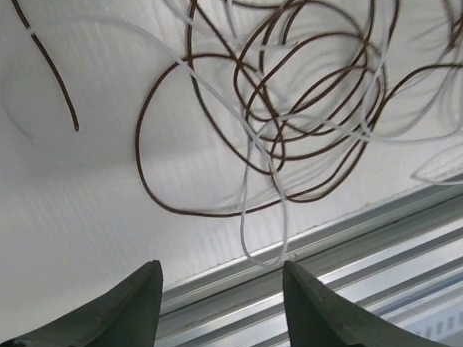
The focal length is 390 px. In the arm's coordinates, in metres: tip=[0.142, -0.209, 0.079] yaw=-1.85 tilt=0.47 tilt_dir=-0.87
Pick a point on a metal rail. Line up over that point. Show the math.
Metal rail: at (384, 247)
Going straight down, the gripper lands at: (185, 192)
Offset right in the picture ≈ 0.138 m
Offset up in the picture ≈ -0.060 m
Picture right, in the arm's axes = (cos(yaw), sin(yaw)) = (cos(-1.85), sin(-1.85)) = (-0.276, -0.961)
Picture up, in the arm's axes = (-sin(yaw), cos(yaw)) = (0.961, -0.276)
Move = offset right × picture right + offset up × picture up = 0.138 × (-0.276, -0.961) + (-0.060) × (0.961, -0.276) = (-0.096, -0.116) m
Target = tip + move = (0.142, -0.209) + (-0.096, -0.116) = (0.046, -0.325) m
Length of the move = √((-0.096)² + (-0.116)²) = 0.151 m
Already lined up (within 0.02 m)? 0.151 ≥ 0.02, so no
